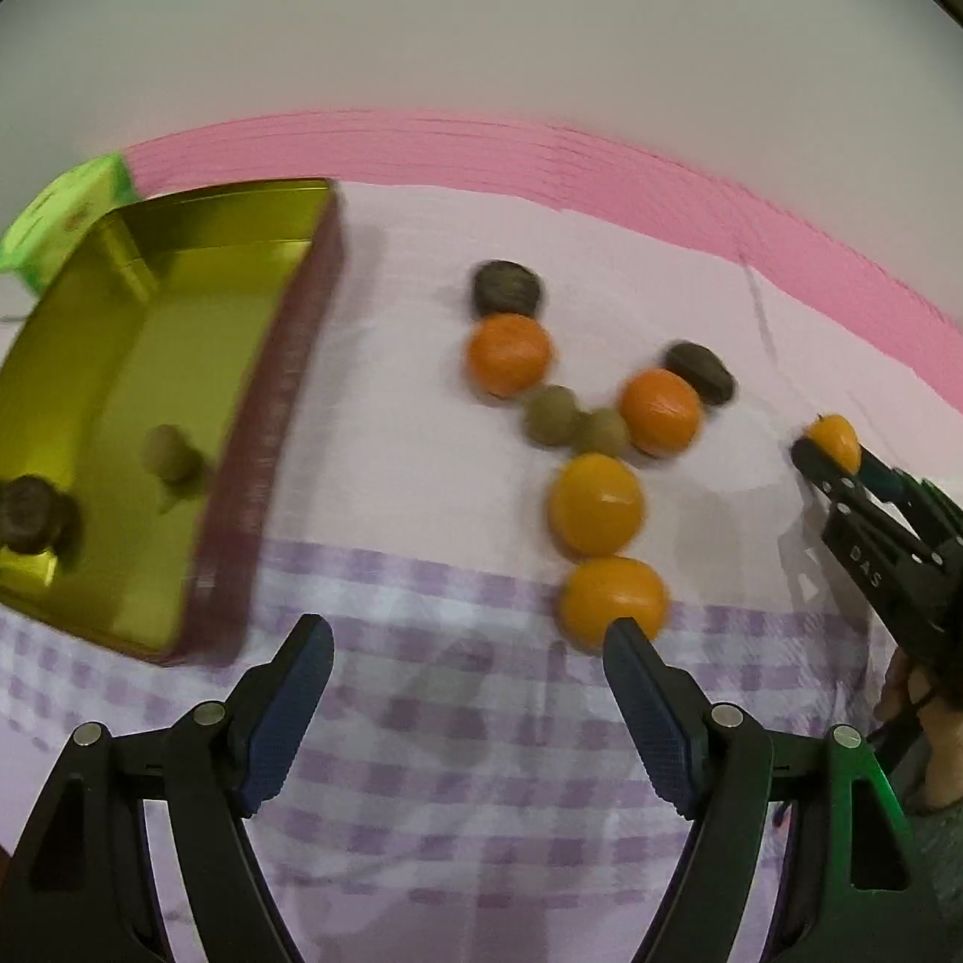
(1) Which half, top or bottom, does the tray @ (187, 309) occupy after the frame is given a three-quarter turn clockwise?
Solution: Bottom
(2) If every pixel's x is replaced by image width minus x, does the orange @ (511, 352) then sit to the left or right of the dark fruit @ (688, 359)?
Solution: Right
